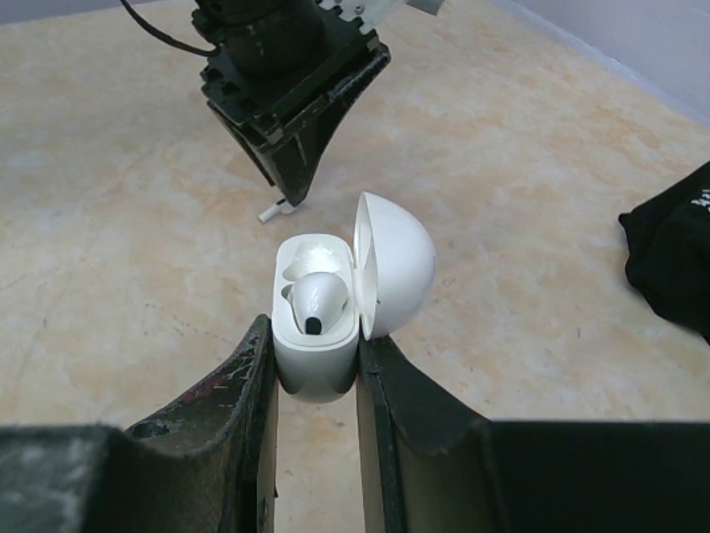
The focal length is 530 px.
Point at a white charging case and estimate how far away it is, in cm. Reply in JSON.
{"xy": [386, 271], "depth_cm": 11.6}
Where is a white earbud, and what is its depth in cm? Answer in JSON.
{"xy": [318, 295], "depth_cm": 12.0}
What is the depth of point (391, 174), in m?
0.441
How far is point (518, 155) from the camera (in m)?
0.477
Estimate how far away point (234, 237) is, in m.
0.374
